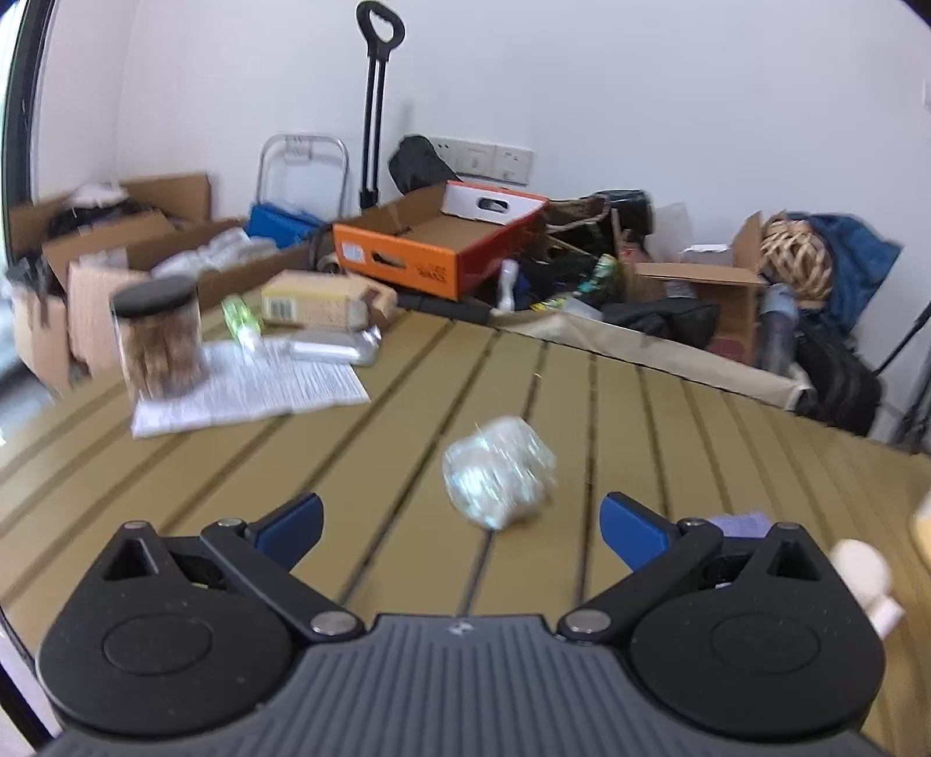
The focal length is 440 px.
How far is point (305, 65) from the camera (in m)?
0.893
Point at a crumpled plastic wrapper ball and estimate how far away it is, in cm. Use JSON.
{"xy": [498, 471], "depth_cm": 23.4}
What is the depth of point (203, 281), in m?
0.590
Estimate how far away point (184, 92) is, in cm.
97.0
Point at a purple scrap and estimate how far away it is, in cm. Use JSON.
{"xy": [739, 524], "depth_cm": 24.1}
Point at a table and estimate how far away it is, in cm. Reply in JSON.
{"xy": [175, 495], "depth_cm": 23.3}
